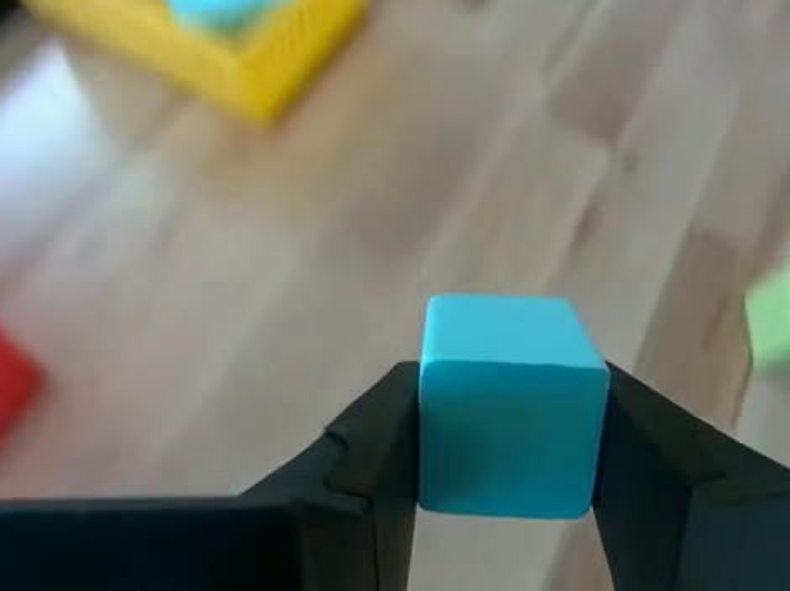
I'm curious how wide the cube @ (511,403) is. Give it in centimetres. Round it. ~3 cm.
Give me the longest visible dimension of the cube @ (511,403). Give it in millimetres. ~42 mm.
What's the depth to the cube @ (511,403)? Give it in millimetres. ~85 mm.
